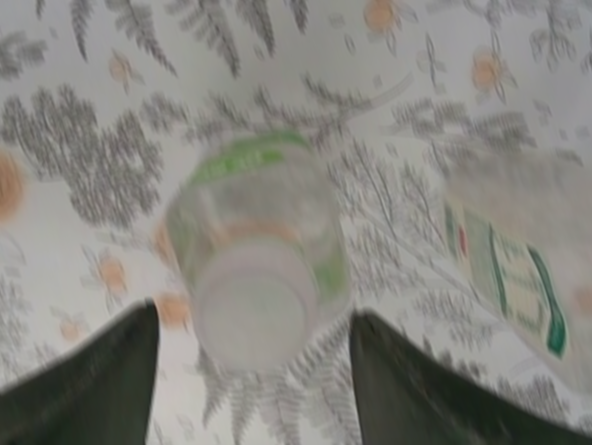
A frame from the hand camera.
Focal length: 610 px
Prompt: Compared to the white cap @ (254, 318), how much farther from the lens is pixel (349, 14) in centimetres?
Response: 13.3 centimeters

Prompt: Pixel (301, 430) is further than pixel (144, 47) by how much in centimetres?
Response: 5.6 centimeters

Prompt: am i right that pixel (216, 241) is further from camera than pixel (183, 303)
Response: no

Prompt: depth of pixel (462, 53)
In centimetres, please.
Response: 29.5 centimeters

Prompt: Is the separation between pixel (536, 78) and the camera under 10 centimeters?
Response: no

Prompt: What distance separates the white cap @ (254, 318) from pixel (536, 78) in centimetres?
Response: 21.3 centimeters

